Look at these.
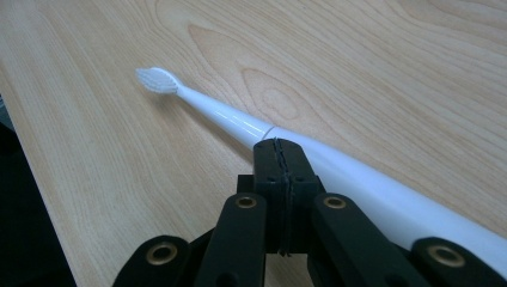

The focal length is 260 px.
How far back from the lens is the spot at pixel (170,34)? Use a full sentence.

The spot at pixel (170,34) has a depth from the camera of 17.6 cm.

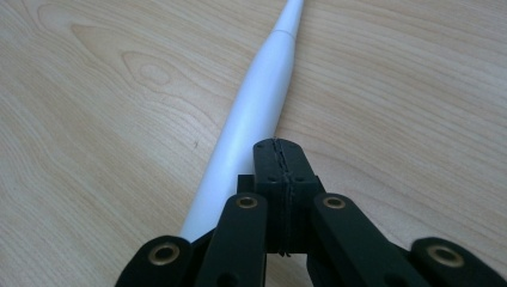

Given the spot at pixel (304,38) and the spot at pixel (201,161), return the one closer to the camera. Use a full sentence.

In the comparison between the spot at pixel (304,38) and the spot at pixel (201,161), the closer to the camera is the spot at pixel (201,161).

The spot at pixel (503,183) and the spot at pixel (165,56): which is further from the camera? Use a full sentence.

Between the spot at pixel (503,183) and the spot at pixel (165,56), the one lying at greater depth is the spot at pixel (165,56).

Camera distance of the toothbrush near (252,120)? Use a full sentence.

The photo places the toothbrush near (252,120) at a depth of 12.8 cm.

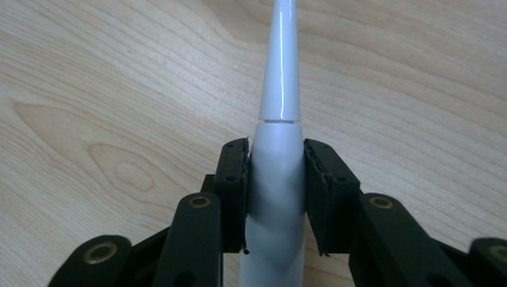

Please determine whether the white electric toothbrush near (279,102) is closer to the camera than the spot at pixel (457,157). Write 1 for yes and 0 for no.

1

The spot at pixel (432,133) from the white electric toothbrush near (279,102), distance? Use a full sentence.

The 3D distance between the spot at pixel (432,133) and the white electric toothbrush near (279,102) comes to 9.0 cm.

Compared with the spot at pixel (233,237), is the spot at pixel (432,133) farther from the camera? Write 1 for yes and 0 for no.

1

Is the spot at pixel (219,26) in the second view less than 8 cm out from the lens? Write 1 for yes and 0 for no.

0

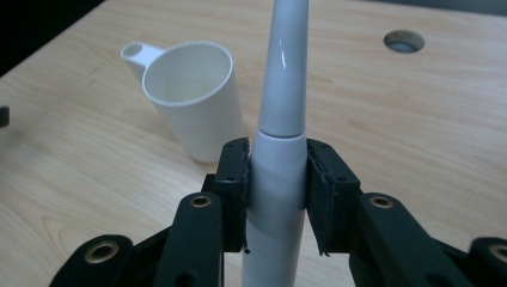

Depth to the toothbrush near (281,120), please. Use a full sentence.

The toothbrush near (281,120) has a depth from the camera of 8.3 cm.

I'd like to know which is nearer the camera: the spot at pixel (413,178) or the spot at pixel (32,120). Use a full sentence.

Between the spot at pixel (413,178) and the spot at pixel (32,120), the one that comes first in depth is the spot at pixel (413,178).

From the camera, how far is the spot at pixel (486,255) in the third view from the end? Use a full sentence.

The z-distance from the camera to the spot at pixel (486,255) in the third view from the end is 10.9 cm.

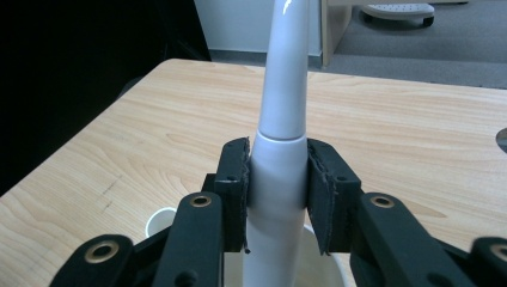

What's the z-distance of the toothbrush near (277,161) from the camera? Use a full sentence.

From the lens, the toothbrush near (277,161) is about 8.6 cm away.

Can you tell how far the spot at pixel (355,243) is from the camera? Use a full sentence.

The estimated depth of the spot at pixel (355,243) from the camera is 7.2 cm.

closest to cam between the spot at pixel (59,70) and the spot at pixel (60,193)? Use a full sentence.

Of the spot at pixel (59,70) and the spot at pixel (60,193), nearest the camera position is the spot at pixel (60,193).

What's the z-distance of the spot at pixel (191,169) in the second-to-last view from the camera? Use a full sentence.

The range from the camera to the spot at pixel (191,169) in the second-to-last view is 27.2 cm.

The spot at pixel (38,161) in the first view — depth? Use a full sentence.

In camera coordinates, the spot at pixel (38,161) in the first view has a depth of 15.0 cm.

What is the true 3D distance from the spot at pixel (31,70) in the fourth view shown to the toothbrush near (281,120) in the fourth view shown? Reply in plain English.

Straight-line distance, the spot at pixel (31,70) in the fourth view shown to the toothbrush near (281,120) in the fourth view shown: 50.8 cm.

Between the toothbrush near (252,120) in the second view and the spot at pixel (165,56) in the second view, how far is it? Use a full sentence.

The 3D distance between the spot at pixel (165,56) in the second view and the toothbrush near (252,120) in the second view comes to 8.5 cm.

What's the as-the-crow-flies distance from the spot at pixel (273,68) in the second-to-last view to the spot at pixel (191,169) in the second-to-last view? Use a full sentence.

A straight line from the spot at pixel (273,68) in the second-to-last view to the spot at pixel (191,169) in the second-to-last view would be 21.0 cm long.

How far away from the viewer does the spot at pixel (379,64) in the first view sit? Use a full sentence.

The distance from the camera to the spot at pixel (379,64) in the first view is 14.2 cm.

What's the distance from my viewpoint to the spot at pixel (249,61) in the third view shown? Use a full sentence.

Relative to the camera, the spot at pixel (249,61) in the third view shown sits at a depth of 14.2 cm.

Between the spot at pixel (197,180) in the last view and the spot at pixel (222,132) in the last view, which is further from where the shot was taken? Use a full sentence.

Comparing the spot at pixel (222,132) in the last view with the spot at pixel (197,180) in the last view, the object at greater depth is the spot at pixel (222,132) in the last view.

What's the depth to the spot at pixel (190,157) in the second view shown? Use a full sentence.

The distance between the lens and the spot at pixel (190,157) in the second view shown is 14.0 cm.

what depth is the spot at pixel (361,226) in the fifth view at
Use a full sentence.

The z-distance from the camera to the spot at pixel (361,226) in the fifth view is 6.8 cm.

